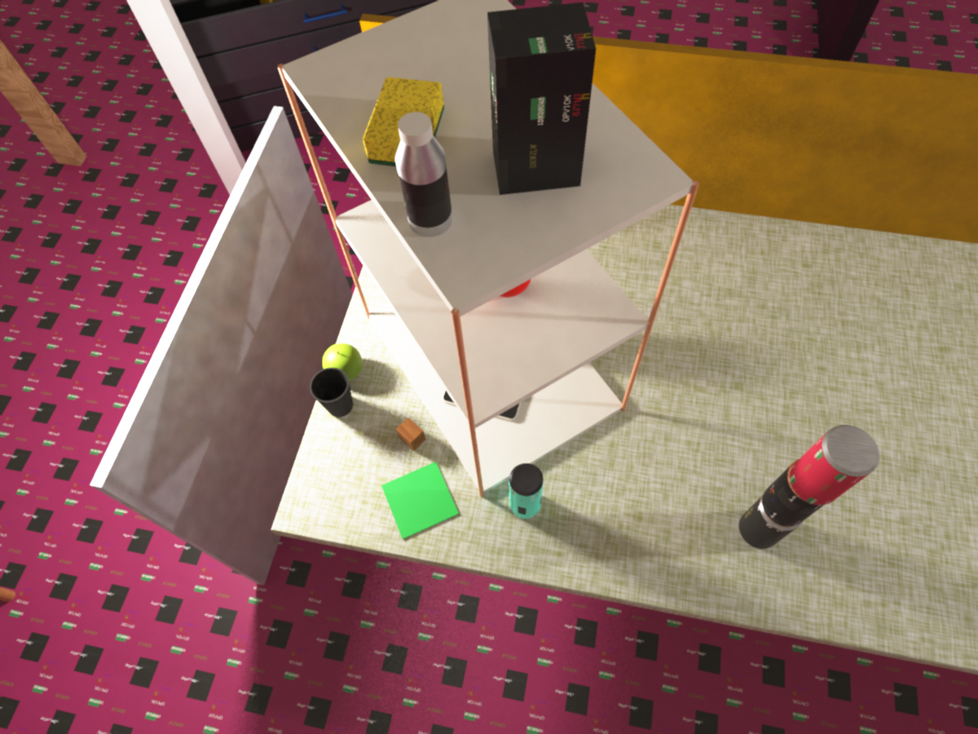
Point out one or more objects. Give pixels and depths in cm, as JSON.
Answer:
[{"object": "can", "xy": [834, 465], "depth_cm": 82.1}, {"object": "box", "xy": [539, 95], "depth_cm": 63.8}]

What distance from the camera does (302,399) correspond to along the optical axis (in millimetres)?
1856

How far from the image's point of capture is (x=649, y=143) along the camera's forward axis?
0.777m

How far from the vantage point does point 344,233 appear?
3.605 feet

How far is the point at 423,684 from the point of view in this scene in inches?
65.86

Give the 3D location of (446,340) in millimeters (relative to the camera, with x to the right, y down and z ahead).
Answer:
(-62, -38, 996)

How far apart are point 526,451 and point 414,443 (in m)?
0.198

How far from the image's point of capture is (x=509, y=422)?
124.2 cm

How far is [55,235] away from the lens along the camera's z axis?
2378 millimetres

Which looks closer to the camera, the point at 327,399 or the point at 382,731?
the point at 327,399

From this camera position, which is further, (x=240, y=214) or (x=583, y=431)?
(x=240, y=214)

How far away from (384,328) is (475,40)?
0.610m

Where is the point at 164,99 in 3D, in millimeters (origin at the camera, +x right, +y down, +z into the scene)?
(-1255, -1031, 2678)

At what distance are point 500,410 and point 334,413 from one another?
43.0cm

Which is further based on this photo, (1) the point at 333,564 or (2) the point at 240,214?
(1) the point at 333,564

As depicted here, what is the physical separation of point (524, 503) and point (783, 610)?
0.440m

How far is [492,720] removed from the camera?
163.1 cm

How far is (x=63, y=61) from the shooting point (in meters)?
2.806
